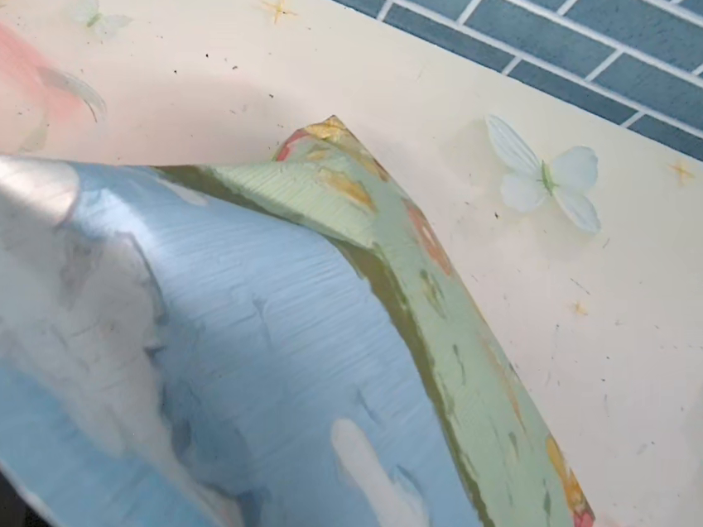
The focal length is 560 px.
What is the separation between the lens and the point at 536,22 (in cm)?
49.8

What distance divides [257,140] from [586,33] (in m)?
0.29

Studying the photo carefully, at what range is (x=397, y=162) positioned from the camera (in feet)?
1.41

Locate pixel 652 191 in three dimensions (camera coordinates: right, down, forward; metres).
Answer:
(0.239, -0.056, 0.534)

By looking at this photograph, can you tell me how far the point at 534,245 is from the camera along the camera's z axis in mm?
456

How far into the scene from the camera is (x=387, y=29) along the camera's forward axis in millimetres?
479

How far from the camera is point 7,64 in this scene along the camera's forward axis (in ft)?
1.08

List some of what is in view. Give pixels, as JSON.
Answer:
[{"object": "paper bag", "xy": [275, 347]}]

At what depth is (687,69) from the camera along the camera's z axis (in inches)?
20.62

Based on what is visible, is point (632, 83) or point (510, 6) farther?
point (632, 83)

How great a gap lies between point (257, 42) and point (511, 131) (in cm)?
21.6

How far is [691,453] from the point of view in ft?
1.45

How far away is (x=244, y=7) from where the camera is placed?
0.43m

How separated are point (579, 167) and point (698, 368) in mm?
162

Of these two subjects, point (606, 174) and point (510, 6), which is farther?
point (606, 174)

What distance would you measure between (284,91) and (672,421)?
0.34 m

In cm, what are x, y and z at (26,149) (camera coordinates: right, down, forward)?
(-20.2, -6.7, 31.5)
